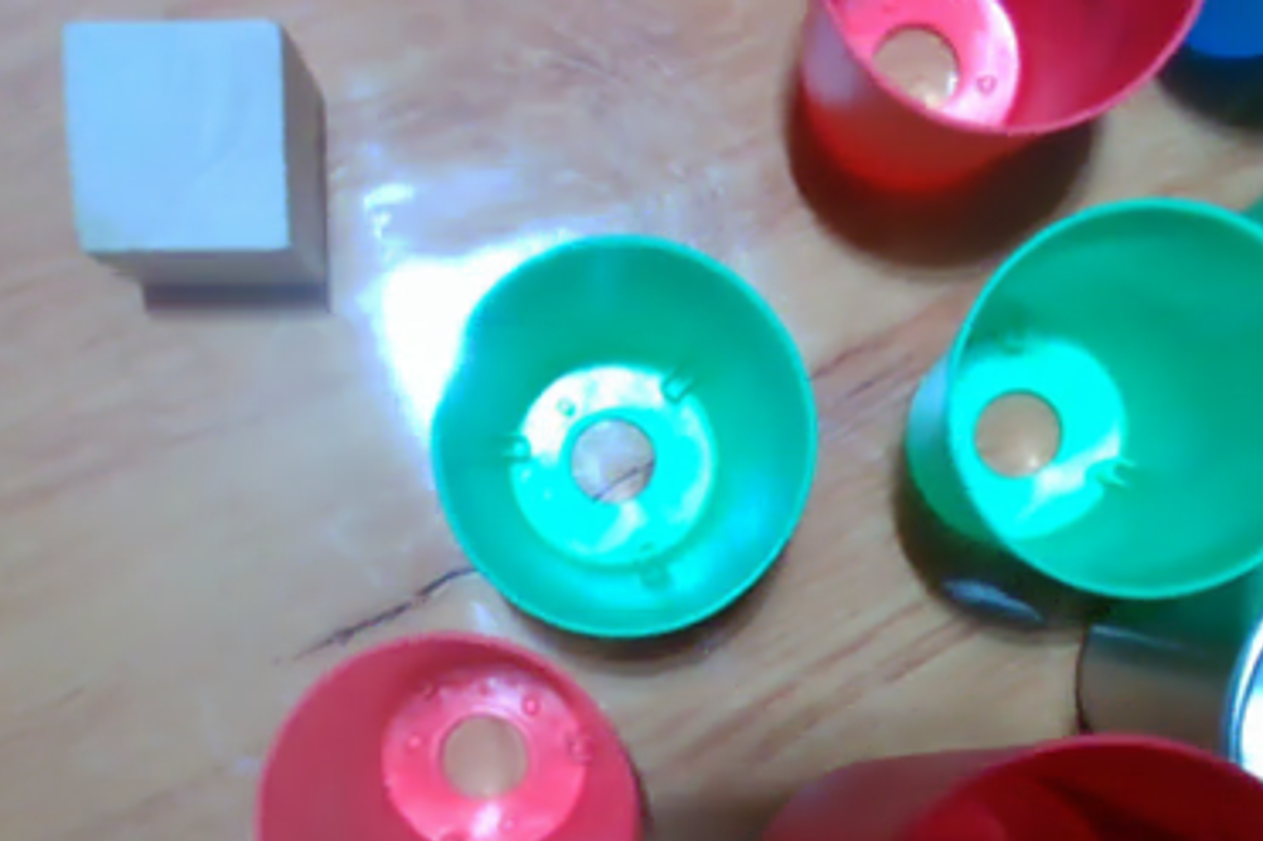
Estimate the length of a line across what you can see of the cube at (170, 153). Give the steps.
Actual size ≈ 5.8 cm
Endpoints: (69, 153), (321, 153)
Size in pixels = 321 - 69 = 252 px
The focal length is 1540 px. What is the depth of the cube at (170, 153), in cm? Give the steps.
Depth = focal length × actual size / size in pixels = 1540 × 5.8 / 252 = 35.4 cm
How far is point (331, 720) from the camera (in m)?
0.331
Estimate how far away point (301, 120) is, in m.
0.359
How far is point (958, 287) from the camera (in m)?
0.388
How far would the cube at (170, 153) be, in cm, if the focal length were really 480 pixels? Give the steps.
Depth = focal length × actual size / size in pixels = 480 × 5.8 / 252 = 11.0 cm
